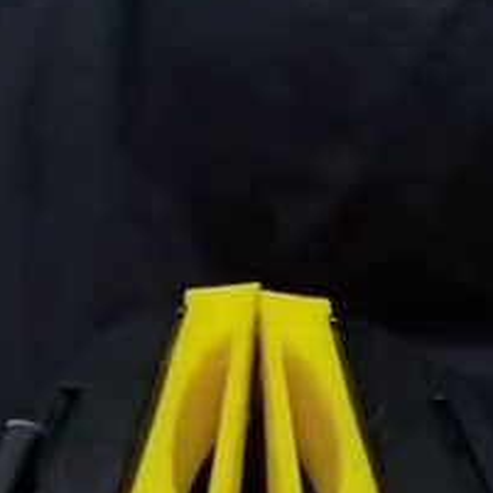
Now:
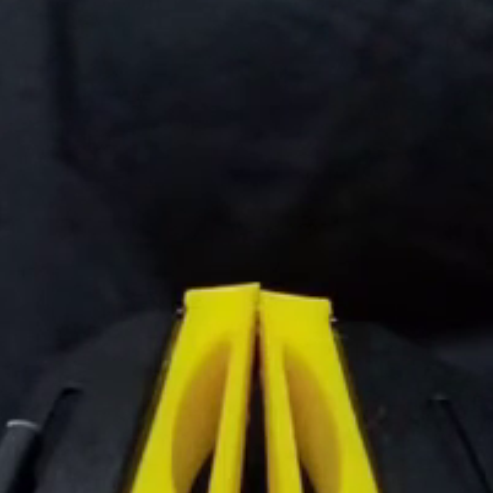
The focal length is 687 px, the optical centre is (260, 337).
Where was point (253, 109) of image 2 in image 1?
[302, 116]
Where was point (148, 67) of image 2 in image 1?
[200, 61]
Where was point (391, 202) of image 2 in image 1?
[425, 223]
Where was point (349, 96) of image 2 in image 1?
[395, 116]
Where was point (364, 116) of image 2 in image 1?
[407, 136]
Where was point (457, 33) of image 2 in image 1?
out of view
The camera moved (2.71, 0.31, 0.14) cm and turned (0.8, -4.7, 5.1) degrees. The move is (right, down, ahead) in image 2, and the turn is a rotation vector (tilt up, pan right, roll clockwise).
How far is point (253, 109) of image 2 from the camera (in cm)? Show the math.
In image 1: (302, 116)
Lens distortion: too large to triangulate
Depth ≈ 21.1 cm
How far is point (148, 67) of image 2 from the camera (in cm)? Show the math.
In image 1: (200, 61)
Lens distortion: too large to triangulate
Depth ≈ 21.2 cm
